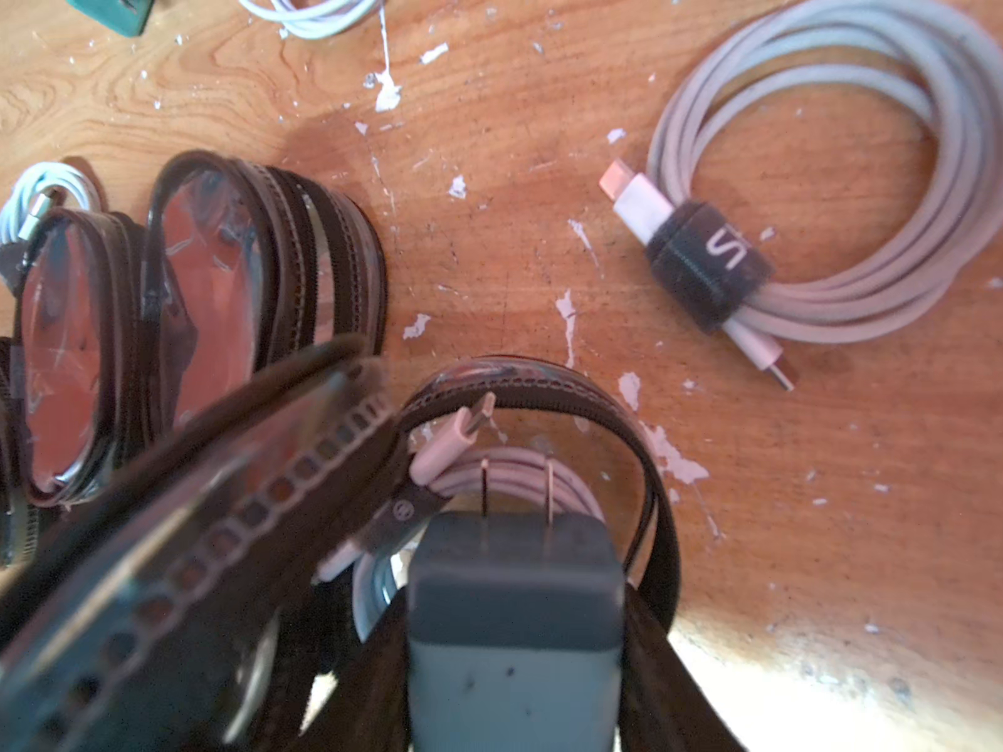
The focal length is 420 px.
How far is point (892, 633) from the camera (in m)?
0.098
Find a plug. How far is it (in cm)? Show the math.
Location: (514, 586)
Opposite edges: (407, 631), (624, 631)
Size in the image = 624 − 407 = 217 px
Real size ≈ 3.7 cm
Distance from the camera = focal length × real size / size in the image = 420 × 3.7 / 217 = 7.2 cm
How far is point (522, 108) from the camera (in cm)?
13.0
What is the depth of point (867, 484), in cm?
9.9
